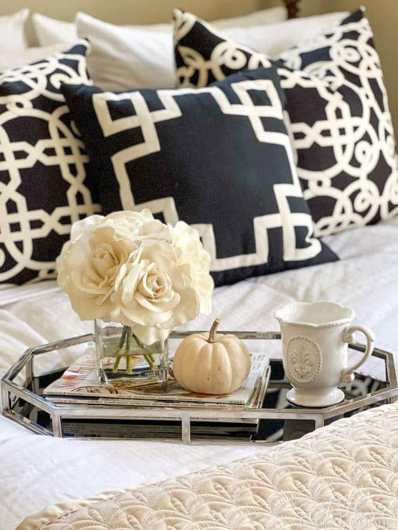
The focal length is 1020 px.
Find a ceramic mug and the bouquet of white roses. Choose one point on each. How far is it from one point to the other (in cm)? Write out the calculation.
Ceramic mug: pixel (319, 351), depth: about 124.1 cm
Bouquet of white roses: pixel (136, 272), depth: about 122.3 cm
Difference across the image: about 24.1 cm
Depth difference = 124.1 - 122.3 = 1.8 cm
Distance = sqrt(difference across the image^2 + depth difference^2) = sqrt(24.1^2 + 1.8^2) = 24.2 cm
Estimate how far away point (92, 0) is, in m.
2.56
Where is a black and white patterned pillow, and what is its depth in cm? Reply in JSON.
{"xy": [205, 168], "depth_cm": 176.3}
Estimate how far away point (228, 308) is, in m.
1.68
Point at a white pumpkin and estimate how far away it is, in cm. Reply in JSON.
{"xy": [211, 363], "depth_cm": 124.2}
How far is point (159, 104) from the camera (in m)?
1.80
